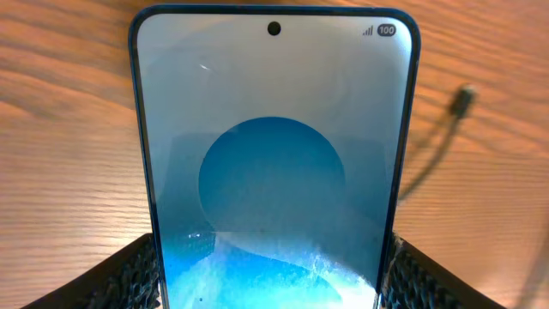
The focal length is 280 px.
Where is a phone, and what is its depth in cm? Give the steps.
Position in the image: (273, 85)
Endpoints: (143, 156), (401, 158)
Size in the image = √((401 - 143)² + (158 - 156)²) = 258 px
Actual size ≈ 7.3 cm
Depth = focal length × actual size / size in the image = 280 × 7.3 / 258 = 7.9 cm
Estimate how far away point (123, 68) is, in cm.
15.1
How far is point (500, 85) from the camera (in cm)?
24.0
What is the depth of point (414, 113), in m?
0.217
